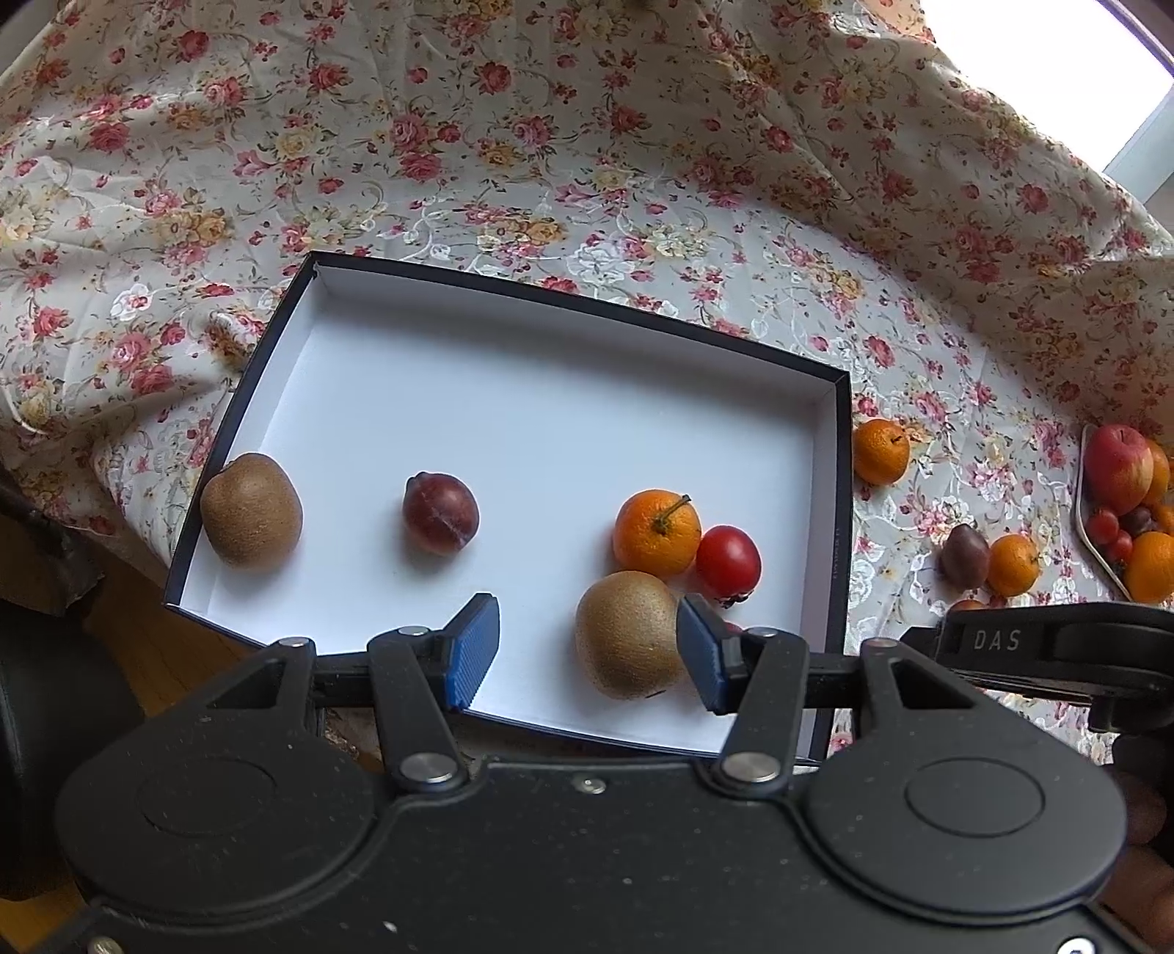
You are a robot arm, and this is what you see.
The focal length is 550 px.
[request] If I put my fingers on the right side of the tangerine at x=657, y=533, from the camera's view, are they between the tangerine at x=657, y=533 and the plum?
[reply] no
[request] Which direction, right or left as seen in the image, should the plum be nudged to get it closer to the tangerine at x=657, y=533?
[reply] right
